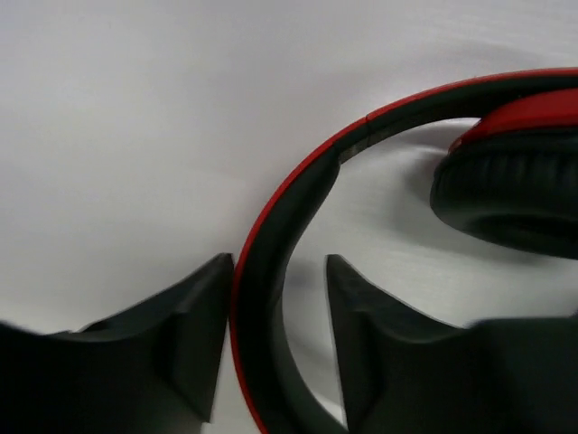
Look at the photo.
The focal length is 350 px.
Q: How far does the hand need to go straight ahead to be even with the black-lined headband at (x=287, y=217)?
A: 1.0 centimetres
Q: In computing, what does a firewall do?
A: A firewall monitors network traffic and blocks connections that its rules do not allow.
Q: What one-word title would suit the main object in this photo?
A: Headphones
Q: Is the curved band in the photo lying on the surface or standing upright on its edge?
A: The curved band is lying on the pale surface.
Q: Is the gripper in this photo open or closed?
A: It is open.
